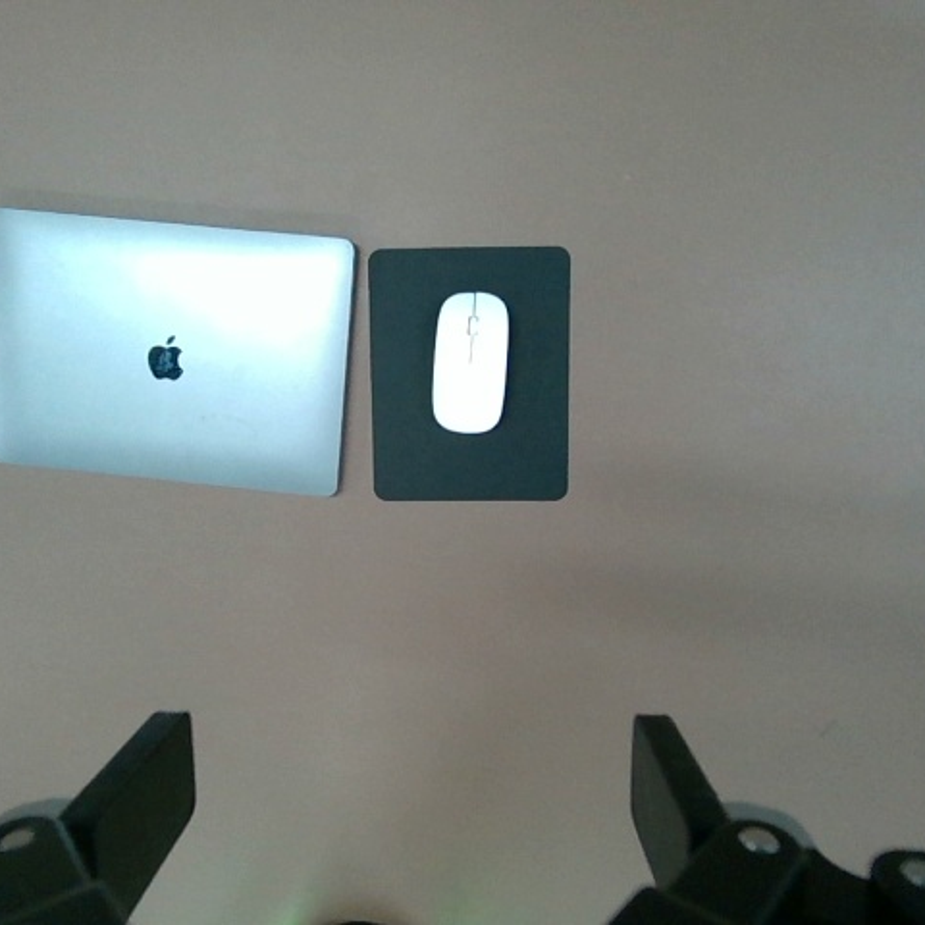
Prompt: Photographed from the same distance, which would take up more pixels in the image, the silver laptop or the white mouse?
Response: The silver laptop

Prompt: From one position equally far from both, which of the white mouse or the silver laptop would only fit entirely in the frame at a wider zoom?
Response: The silver laptop

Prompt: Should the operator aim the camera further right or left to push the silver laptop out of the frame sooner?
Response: Right

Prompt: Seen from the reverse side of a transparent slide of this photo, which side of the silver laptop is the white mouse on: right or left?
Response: Left

